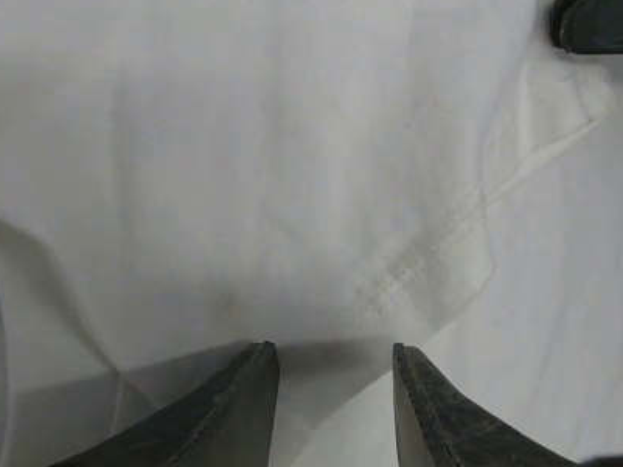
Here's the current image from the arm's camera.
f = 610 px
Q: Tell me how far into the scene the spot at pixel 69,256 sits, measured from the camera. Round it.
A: Estimated at 12 centimeters.
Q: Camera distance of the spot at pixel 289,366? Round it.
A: The depth is 15 centimeters.
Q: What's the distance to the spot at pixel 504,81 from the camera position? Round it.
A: 18 centimeters, roughly.
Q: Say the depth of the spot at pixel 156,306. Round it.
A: Maybe 13 centimeters.
